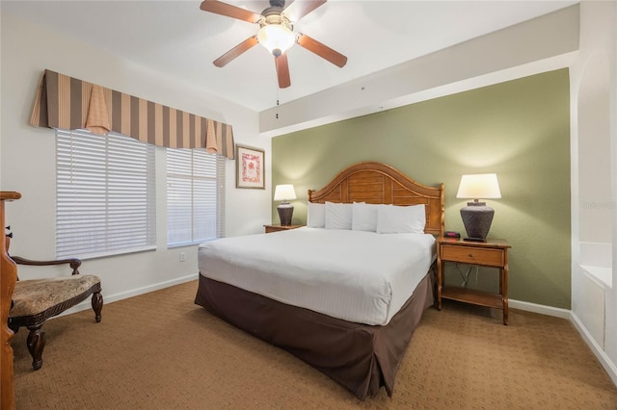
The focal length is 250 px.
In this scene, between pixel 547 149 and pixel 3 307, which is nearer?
pixel 3 307

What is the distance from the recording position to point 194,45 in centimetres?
267

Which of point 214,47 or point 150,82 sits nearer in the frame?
point 214,47

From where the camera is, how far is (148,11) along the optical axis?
219 cm

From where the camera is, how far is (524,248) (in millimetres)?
2617

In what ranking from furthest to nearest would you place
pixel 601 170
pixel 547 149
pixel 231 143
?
pixel 231 143 → pixel 547 149 → pixel 601 170

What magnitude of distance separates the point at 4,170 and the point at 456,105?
4.67 metres

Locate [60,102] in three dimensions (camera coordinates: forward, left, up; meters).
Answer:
(2.42, 2.44, 1.01)

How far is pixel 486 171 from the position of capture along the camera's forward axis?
2812 millimetres

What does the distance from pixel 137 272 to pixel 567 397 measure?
13.2 feet

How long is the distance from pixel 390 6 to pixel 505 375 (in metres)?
2.95

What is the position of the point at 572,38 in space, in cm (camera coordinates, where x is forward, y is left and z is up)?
(220, -235, 148)

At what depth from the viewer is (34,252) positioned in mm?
2355

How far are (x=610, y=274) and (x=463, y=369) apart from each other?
4.43 ft

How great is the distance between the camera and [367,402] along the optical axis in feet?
4.61

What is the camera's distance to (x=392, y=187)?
11.3 ft

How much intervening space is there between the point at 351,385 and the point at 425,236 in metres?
1.88

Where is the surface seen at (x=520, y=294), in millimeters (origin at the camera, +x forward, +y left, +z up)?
(2629, -2258, -962)

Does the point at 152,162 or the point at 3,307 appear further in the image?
the point at 152,162

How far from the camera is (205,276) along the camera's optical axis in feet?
8.30

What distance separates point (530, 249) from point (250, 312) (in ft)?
9.53

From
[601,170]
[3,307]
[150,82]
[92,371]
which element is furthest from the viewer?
[150,82]

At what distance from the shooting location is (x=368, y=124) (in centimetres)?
372
